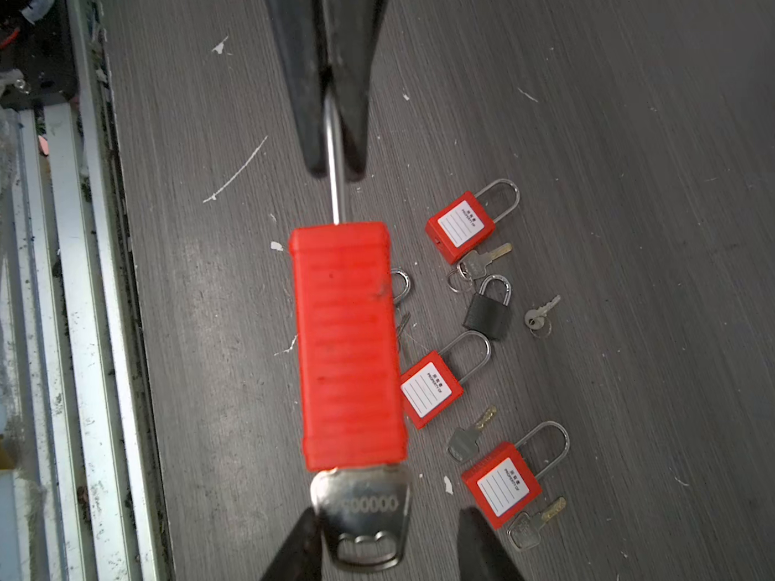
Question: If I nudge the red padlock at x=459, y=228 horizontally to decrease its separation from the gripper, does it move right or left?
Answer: left

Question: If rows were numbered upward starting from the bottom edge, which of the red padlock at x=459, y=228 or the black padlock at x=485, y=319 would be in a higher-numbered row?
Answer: the red padlock

